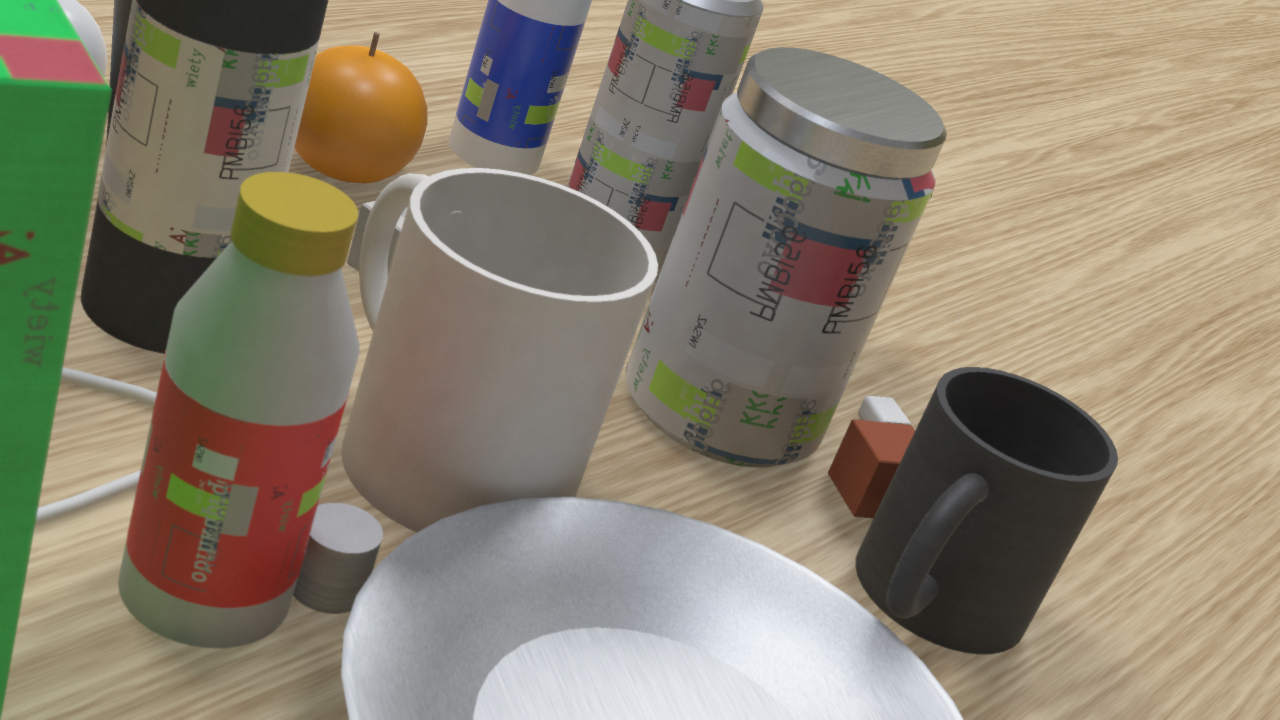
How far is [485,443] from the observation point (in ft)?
1.755

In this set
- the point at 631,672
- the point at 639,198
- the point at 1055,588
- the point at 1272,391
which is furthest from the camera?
the point at 1272,391

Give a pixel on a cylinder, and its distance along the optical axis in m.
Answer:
(338, 558), 0.498 m

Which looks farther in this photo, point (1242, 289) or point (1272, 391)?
point (1242, 289)

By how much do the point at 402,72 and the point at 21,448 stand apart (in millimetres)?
411

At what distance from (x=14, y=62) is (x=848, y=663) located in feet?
1.086

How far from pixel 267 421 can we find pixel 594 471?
0.627ft

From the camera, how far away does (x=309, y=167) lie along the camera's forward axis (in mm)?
745

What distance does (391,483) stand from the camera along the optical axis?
0.551m

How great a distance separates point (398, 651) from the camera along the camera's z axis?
47.9cm

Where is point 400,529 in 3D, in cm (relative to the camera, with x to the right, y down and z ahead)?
(-7.7, 5.4, 55.2)

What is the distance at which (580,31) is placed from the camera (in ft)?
2.556

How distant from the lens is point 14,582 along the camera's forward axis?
359 millimetres

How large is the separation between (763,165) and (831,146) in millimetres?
25

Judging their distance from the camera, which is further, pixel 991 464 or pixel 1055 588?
pixel 1055 588

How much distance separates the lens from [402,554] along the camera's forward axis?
50.5 centimetres

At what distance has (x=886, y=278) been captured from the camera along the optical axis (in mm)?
619

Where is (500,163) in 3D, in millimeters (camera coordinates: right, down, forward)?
(-64, -90, 796)
